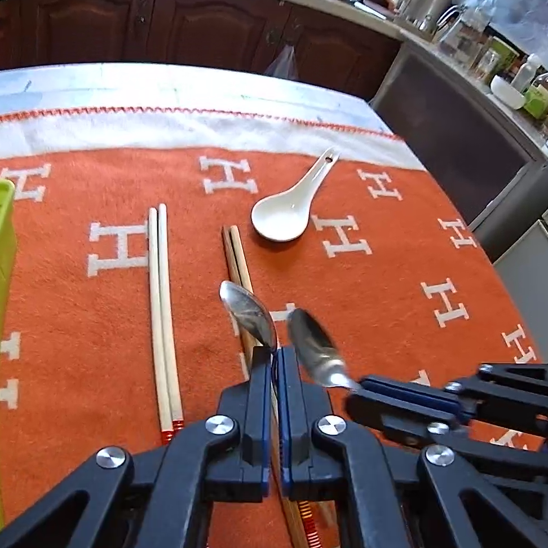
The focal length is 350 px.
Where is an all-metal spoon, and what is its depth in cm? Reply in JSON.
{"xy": [319, 356], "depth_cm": 16.6}
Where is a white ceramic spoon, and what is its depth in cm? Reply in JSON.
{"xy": [278, 216], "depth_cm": 26.5}
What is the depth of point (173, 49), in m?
0.766
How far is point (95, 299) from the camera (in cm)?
18.7
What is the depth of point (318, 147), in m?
0.363
